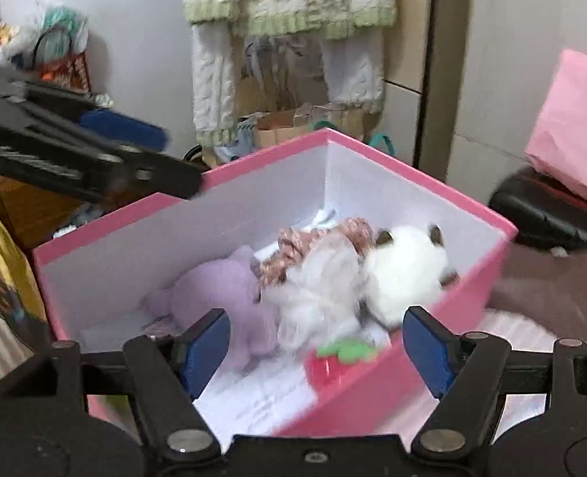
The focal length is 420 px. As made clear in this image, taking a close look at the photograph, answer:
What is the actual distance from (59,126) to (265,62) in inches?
57.82

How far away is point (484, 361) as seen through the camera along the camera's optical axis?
0.271ft

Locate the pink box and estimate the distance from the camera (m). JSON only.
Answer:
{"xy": [372, 395], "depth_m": 0.233}

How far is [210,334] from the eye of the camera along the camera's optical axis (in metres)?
0.118

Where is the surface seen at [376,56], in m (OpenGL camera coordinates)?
(0.243, 0.539, -1.173)

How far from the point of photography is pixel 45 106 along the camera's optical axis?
20.6 centimetres

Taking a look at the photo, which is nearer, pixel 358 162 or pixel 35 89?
pixel 35 89

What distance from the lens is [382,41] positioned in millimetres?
1157

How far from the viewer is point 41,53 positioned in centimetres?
105.7

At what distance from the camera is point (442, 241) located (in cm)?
33.4

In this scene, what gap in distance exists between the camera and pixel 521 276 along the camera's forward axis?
0.427 m

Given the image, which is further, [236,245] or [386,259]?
[236,245]

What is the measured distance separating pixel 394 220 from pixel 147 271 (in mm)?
218

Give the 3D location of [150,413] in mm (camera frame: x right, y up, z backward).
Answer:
(-24, -29, -65)

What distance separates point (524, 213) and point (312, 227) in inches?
20.74

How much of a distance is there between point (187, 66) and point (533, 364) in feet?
5.409

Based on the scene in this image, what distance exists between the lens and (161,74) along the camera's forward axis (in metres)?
1.463

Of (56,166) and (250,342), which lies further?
(250,342)
